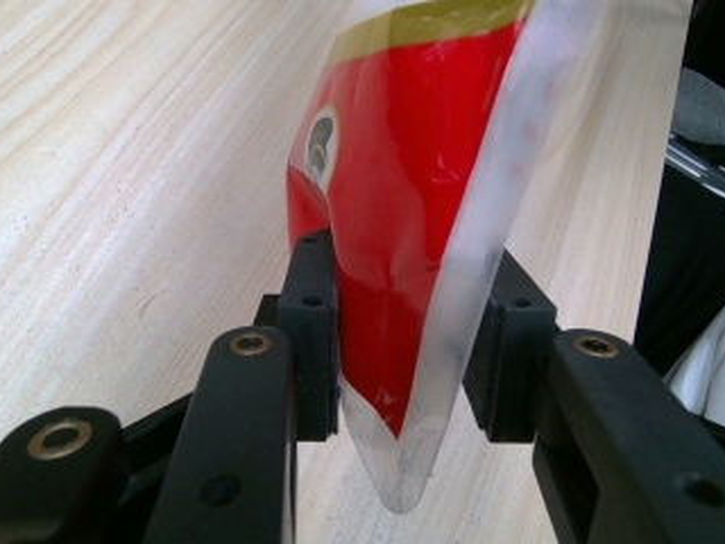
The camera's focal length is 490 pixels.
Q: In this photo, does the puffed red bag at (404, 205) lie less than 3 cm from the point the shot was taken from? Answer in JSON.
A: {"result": false}
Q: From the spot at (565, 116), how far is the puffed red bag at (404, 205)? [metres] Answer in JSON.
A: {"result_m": 0.222}
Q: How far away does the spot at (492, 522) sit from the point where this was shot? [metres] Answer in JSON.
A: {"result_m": 0.171}
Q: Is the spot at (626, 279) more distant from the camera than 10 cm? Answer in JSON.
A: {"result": true}
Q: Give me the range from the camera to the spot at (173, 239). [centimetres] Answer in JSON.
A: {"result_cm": 17.8}
